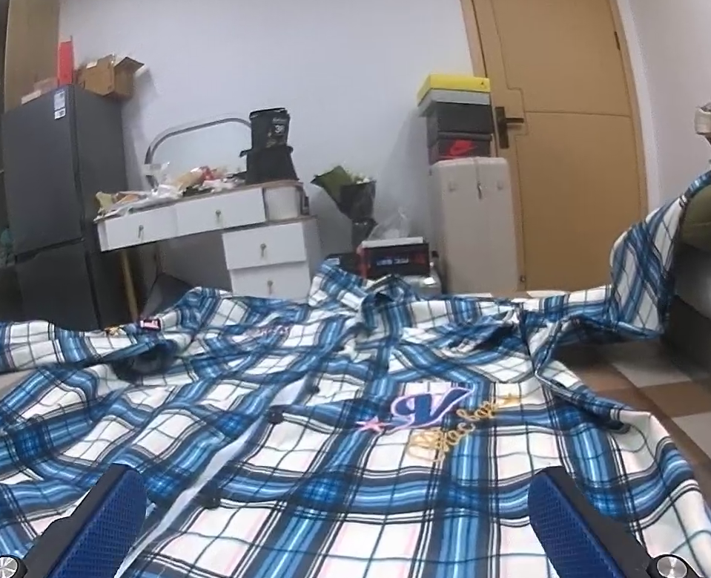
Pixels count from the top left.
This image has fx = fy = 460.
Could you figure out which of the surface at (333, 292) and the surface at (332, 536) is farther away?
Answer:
surface at (333, 292)
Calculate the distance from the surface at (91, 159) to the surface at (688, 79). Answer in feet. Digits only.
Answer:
9.3
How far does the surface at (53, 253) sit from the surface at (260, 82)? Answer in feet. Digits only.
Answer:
4.2
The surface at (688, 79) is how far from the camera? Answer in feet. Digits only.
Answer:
5.1
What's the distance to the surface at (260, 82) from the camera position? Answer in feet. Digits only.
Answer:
6.9
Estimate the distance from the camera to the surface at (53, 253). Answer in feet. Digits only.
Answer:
5.8
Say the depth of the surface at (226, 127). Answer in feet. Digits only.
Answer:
6.7
